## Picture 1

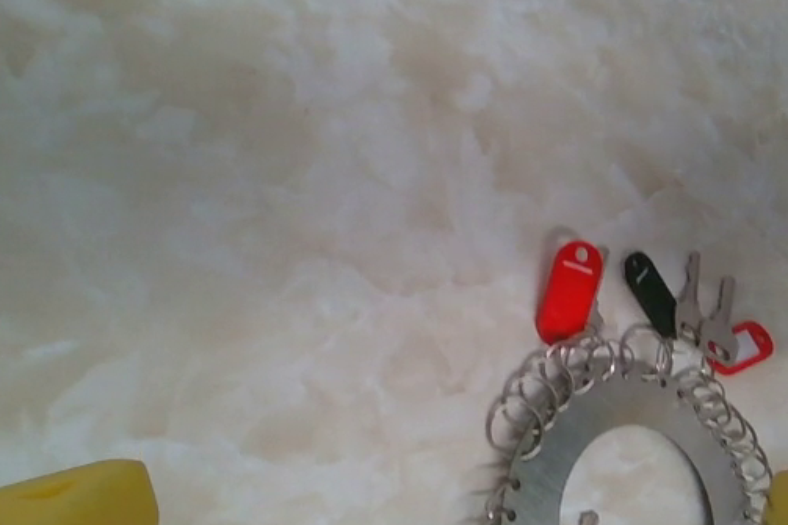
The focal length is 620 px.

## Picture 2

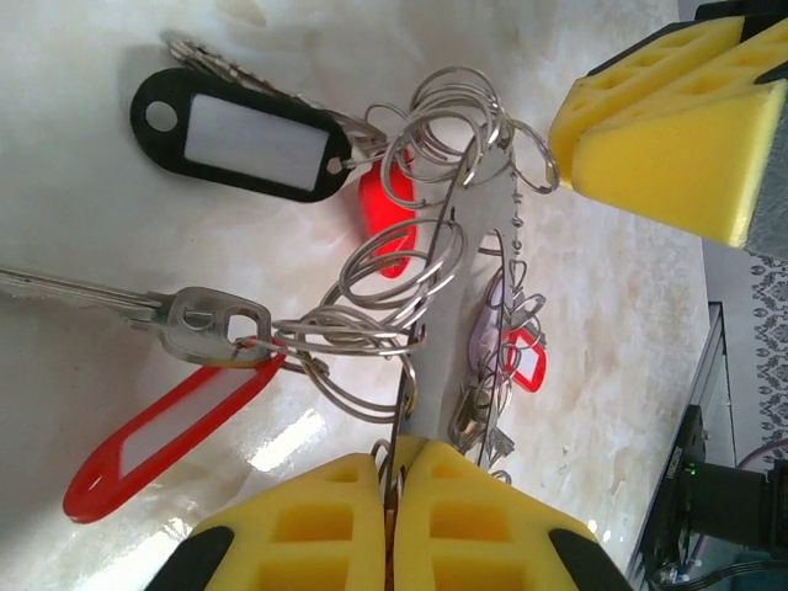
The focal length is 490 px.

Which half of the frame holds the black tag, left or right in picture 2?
left
